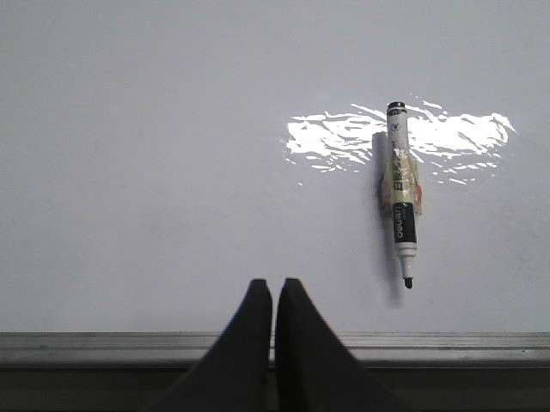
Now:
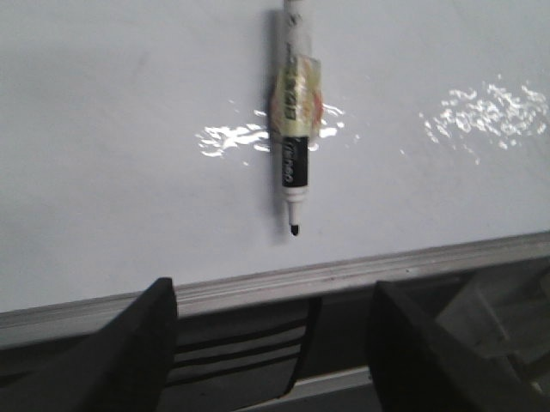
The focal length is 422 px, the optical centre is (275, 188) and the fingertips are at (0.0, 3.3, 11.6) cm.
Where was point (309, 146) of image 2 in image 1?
[414, 213]
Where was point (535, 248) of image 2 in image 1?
out of view
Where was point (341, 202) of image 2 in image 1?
[446, 275]
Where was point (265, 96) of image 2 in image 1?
[377, 186]
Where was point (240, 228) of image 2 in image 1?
[360, 286]
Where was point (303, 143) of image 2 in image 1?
[409, 208]
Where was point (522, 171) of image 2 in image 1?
out of view
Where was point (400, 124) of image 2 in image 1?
[488, 216]
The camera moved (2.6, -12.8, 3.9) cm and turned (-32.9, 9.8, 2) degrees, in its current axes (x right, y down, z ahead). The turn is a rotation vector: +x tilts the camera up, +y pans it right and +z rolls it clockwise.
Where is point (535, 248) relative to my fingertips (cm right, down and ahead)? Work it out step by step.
Match in image 1: out of view, so can't triangulate
Estimated depth ≈ 29.4 cm
Right of the camera ≈ 17.9 cm
Down from the camera ≈ 4.1 cm
Offset = (right, down, depth) - fingertips = (17.9, 4.1, 29.4) - (0.0, 3.3, 11.6) = (17.9, 0.8, 17.8) cm
Would closing now pinch that exact spot? no
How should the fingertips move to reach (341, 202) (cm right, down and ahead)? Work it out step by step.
Match in image 1: (446, 275)
Lens distortion: small
With the camera's turn undone = (446, 275) rotated by (32.9, -9.8, -2) degrees = (370, 20)
Parallax in y = 20 - 202 = -182 px
Pixels from centre = 20 - 188 = -168 px
Depth = (focal length * move down - pixels from centre * move ahead) / parallax = (422 * (-12.8) - (-168) * 3.9) / (-182) = (-5401.6 - (-655.2)) / (-182) = -4746.4 / (-182) = 26.1 cm
Right of the camera = (x - centre x) * depth / focal length = (341 - 275) * 26.1 / 422 = 4.1 cm
Down from the camera = (y - centre y) * depth / focal length = (202 - 188) * 26.1 / 422 = 0.9 cm
Offset = (right, down, depth) - fingertips = (4.1, 0.9, 26.1) - (0.0, 3.3, 11.6) = (4.1, -2.4, 14.5) cm
Would closing now pinch that exact spot? no
